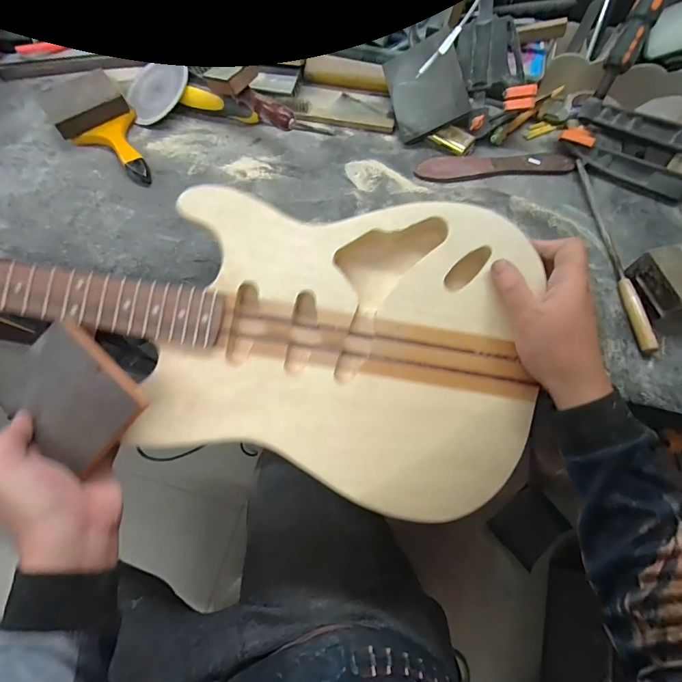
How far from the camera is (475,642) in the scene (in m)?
1.08

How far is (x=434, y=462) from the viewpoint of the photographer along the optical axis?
0.38 meters

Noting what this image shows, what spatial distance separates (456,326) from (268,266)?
0.20 meters

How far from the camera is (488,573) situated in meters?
1.12

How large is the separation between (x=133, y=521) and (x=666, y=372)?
128.3cm

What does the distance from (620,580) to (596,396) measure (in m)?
0.16

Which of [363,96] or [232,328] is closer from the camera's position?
[232,328]

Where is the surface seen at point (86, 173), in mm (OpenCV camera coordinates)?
(-359, -235, 536)

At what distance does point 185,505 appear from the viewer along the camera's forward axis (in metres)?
1.21

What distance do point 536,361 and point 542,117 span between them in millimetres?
442

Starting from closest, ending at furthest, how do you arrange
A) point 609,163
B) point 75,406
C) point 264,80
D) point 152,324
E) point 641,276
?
point 75,406
point 152,324
point 641,276
point 609,163
point 264,80

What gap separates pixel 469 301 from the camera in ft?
1.25

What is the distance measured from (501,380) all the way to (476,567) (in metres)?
1.03

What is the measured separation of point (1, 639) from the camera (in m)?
0.26

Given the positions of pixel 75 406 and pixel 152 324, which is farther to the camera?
pixel 152 324

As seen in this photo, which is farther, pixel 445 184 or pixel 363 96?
pixel 363 96

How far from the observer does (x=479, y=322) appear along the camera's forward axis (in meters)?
0.38

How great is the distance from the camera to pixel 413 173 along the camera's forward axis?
0.54 m

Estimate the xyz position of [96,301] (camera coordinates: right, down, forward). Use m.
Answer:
(-0.250, -0.041, 0.388)

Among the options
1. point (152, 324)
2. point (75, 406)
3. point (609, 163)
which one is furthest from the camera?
point (609, 163)

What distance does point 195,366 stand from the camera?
0.39 m

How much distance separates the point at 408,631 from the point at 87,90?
824 millimetres

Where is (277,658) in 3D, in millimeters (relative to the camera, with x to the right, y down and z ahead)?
(-62, 310, 371)
